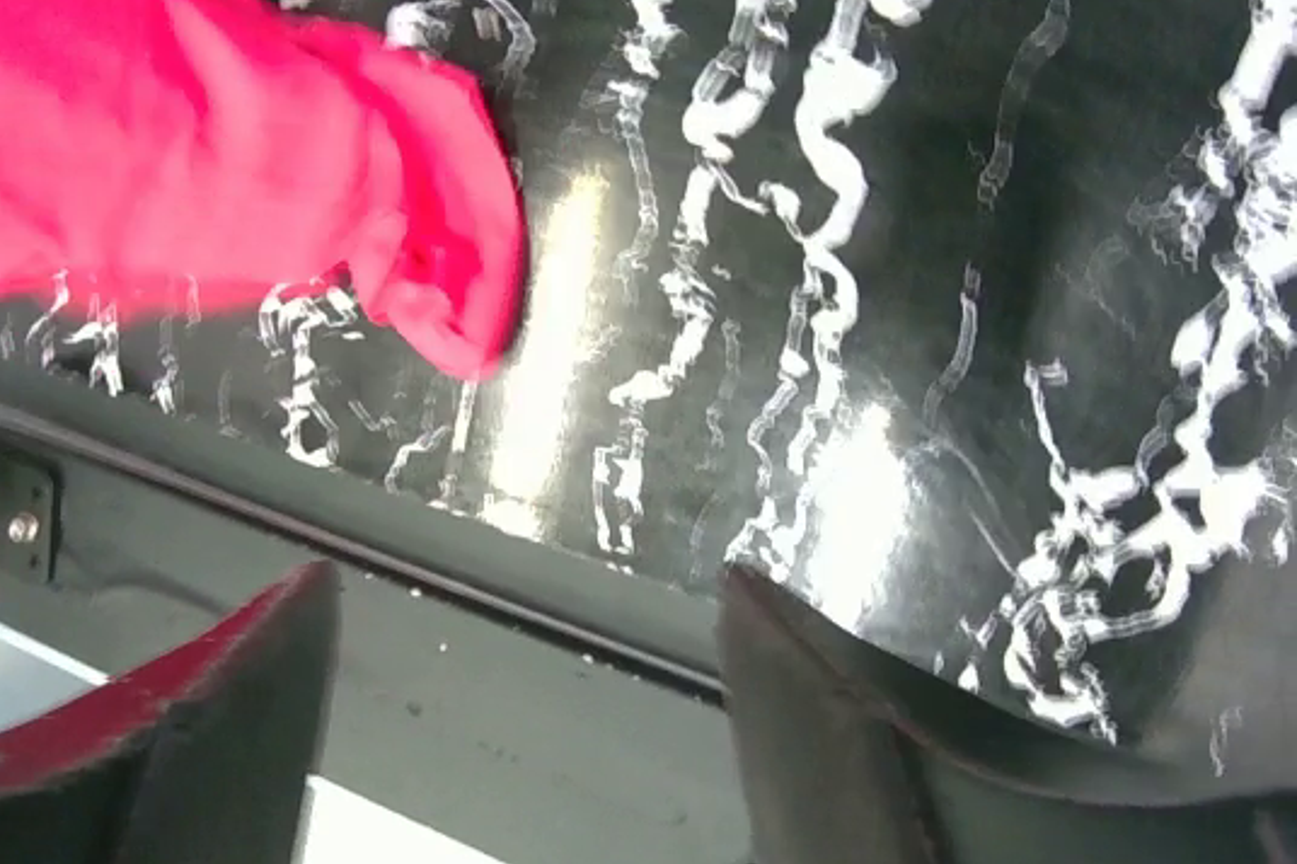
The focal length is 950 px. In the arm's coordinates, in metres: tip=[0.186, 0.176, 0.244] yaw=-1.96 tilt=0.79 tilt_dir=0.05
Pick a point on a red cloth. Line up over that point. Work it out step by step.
Red cloth: at (30, 54)
Where the gripper would land: (770, 409)
Gap right in the image ≈ -0.258 m
Gap up in the image ≈ 0.135 m
Image right, in the arm's axes = (cos(yaw), sin(yaw)) = (cos(-1.96), sin(-1.96)) = (-0.379, -0.925)
Image up, in the arm's axes = (-sin(yaw), cos(yaw)) = (0.925, -0.379)
Move = gap right × image right + gap up × image up = -0.258 × (-0.379, -0.925) + 0.135 × (0.925, -0.379) = (0.223, 0.187) m
Target = tip + move = (0.186, 0.176) + (0.223, 0.187) = (0.409, 0.363) m
Length of the move = √(0.223² + 0.187²) = 0.291 m
Lined up to begin with (within 0.02 m)? 0.291 ≥ 0.02, so no
